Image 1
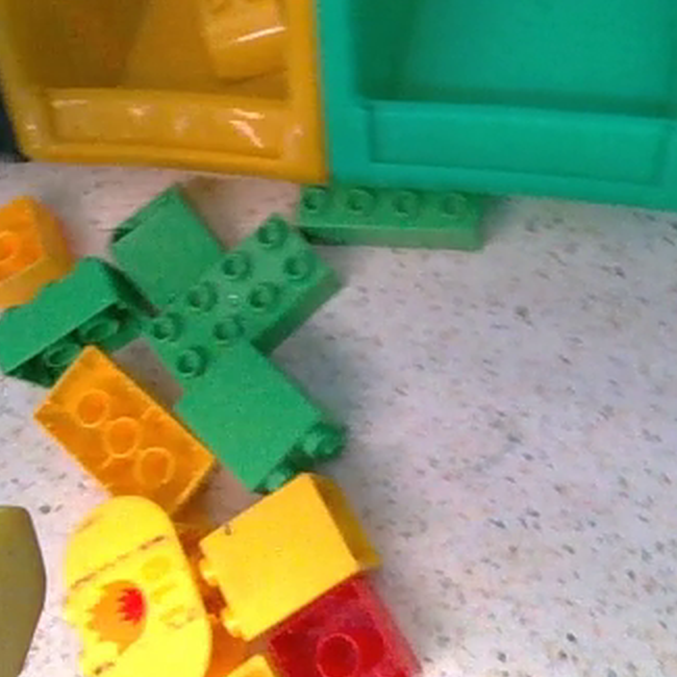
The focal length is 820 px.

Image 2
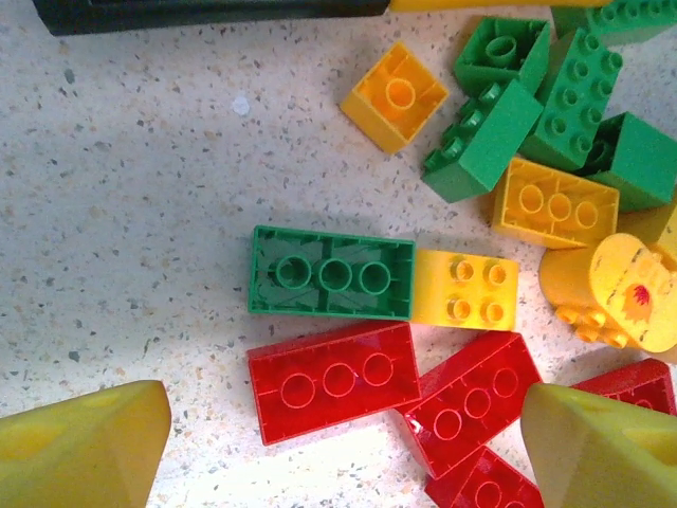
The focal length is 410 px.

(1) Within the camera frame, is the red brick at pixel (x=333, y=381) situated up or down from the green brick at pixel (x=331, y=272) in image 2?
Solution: down
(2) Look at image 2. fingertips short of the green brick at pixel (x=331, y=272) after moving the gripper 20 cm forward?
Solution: no
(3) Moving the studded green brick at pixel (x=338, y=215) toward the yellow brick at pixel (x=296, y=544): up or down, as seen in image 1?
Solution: down
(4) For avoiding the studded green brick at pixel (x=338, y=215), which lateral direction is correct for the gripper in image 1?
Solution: right
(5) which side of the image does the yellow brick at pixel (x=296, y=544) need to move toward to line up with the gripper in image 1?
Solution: right
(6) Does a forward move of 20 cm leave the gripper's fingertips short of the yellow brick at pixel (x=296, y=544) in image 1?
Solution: no
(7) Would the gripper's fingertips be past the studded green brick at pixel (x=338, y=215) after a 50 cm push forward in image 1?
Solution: yes
